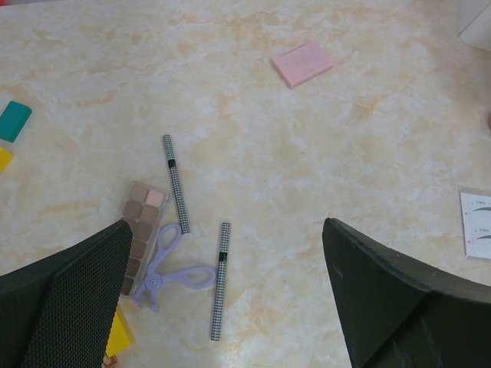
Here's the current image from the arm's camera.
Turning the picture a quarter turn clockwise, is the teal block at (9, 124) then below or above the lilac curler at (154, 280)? above
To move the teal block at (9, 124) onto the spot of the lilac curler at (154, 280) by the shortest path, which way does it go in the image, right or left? right
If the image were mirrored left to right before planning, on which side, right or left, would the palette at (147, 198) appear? right
